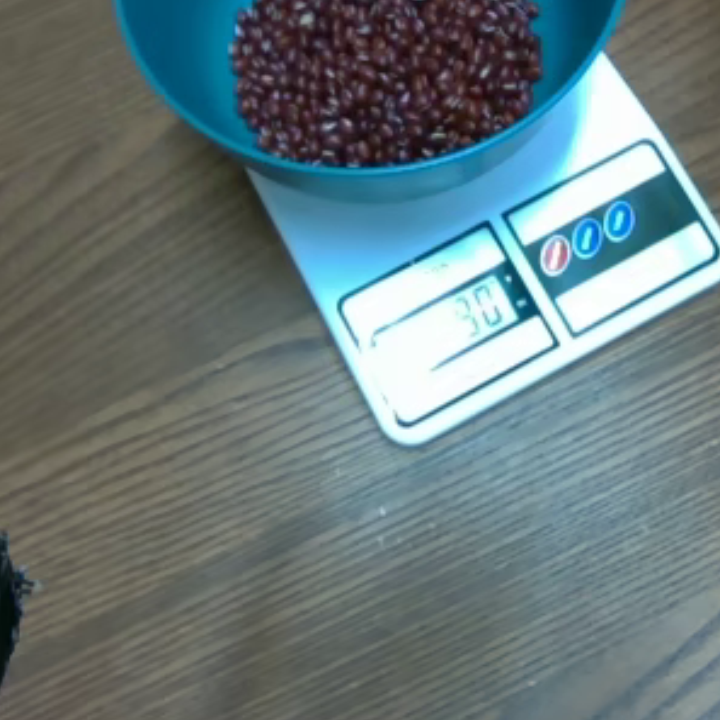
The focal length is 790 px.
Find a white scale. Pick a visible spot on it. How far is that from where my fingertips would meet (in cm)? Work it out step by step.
Where the fingertips would meet: pixel (392, 578), depth: about 9.5 cm
White scale: pixel (476, 282), depth: about 30.3 cm
Forward = object depth - fingertip depth = 30.3 - 9.5 = 20.8 cm
Right of the fingertips: about 3.0 cm
Down from the fingertips: about -4.0 cm
Total distance = sqrt(forward^2 + right^2 + down^2) = sqrt(20.8^2 + 3.0^2 + (-4.0)^2) = 21.4 cm
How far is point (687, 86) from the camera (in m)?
0.342
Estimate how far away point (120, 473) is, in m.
0.311
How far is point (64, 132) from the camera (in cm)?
35.8
